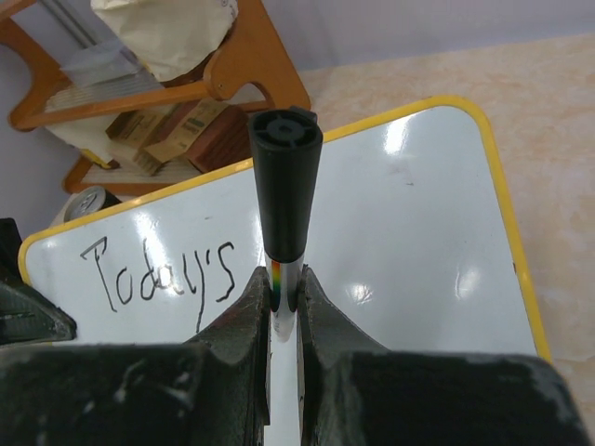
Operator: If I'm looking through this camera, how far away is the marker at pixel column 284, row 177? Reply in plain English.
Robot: The distance from the camera to the marker at pixel column 284, row 177 comes out to 6.9 cm.
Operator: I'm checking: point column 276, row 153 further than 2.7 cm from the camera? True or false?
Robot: True.
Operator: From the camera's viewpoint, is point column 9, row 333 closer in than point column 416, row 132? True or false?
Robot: False.
